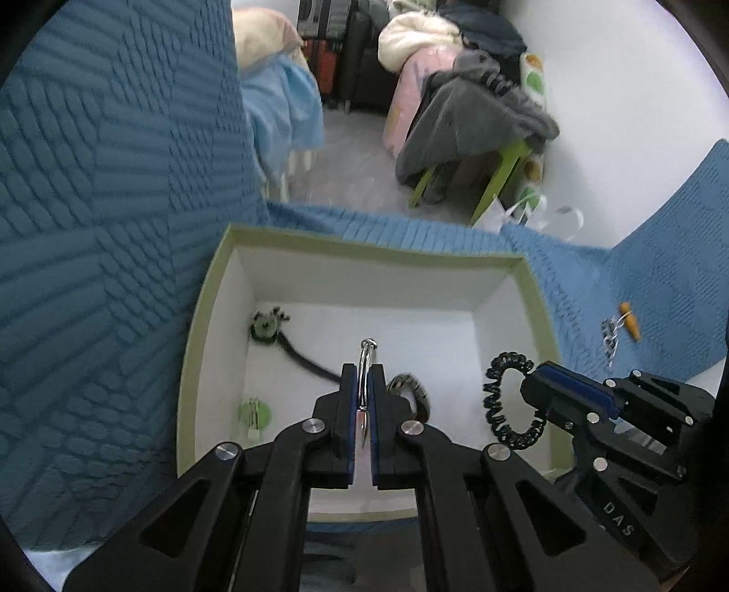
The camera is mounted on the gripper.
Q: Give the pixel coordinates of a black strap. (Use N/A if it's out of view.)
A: (x=267, y=326)
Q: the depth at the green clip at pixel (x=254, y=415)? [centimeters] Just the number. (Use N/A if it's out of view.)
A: 20.8
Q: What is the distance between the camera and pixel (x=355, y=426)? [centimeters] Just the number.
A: 8.1
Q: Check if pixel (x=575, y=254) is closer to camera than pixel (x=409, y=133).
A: Yes
